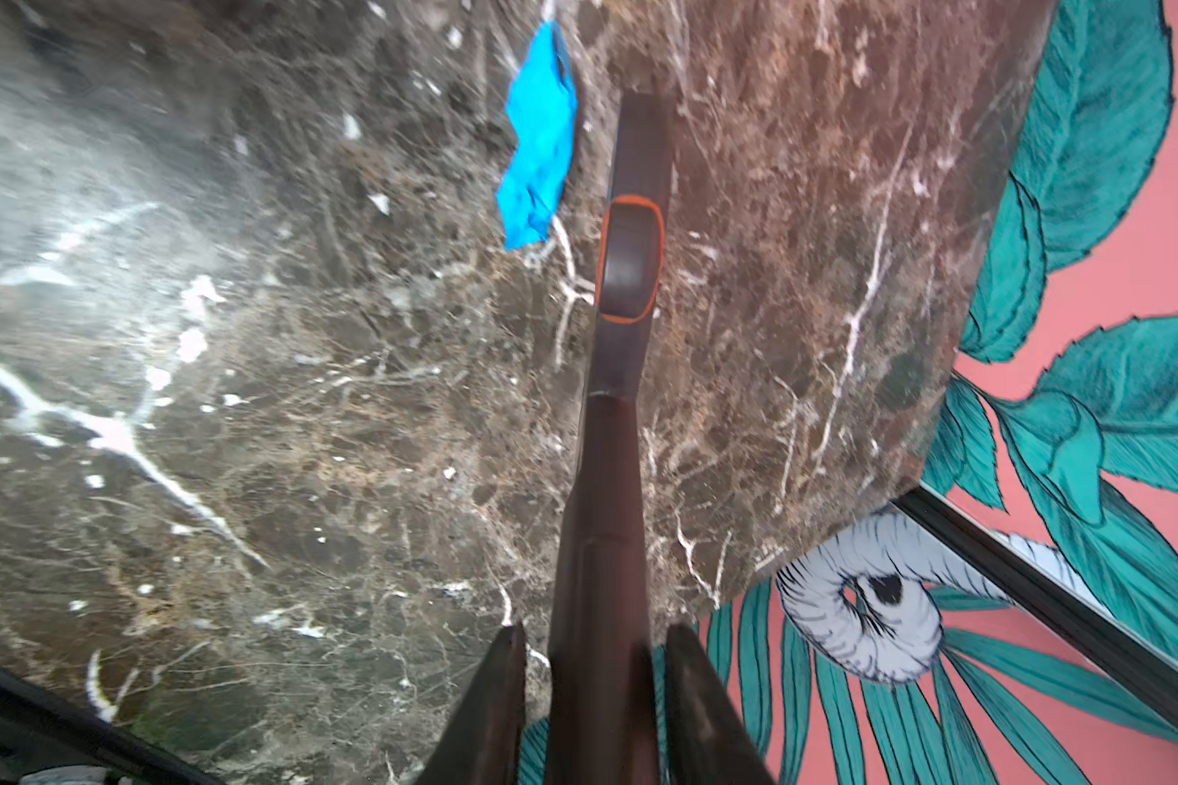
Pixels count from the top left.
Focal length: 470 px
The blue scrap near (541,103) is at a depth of 8 inches.
